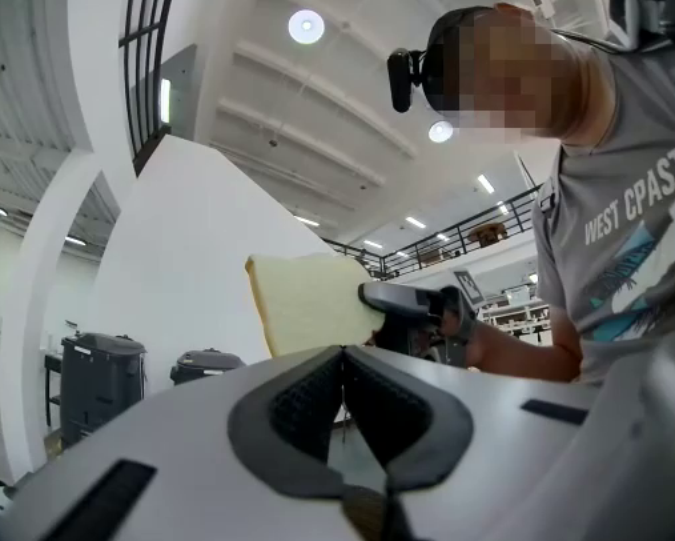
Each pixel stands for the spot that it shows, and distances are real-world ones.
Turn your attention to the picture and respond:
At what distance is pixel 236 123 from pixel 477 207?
26.752 ft

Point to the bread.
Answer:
(308, 303)

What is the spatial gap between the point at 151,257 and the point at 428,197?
7052 mm

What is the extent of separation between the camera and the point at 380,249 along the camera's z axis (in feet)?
30.782

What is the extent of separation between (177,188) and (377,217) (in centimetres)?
653.4

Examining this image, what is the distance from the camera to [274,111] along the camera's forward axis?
3.959 metres

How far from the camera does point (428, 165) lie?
5.180 metres

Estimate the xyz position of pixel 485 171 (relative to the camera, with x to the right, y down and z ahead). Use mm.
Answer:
(4445, -2873, 4777)

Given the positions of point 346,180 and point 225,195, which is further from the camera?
point 346,180

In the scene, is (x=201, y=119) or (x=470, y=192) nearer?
(x=201, y=119)

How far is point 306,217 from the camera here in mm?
7691

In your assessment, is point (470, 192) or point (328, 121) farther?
point (470, 192)

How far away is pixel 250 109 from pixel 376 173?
13.290ft

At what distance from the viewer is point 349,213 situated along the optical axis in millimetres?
7720

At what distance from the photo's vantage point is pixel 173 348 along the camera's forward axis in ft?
5.225

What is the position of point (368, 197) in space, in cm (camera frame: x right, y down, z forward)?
(110.8, -259.8, 686.2)

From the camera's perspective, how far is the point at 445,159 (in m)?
4.824

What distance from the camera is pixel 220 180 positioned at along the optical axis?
89.72 inches
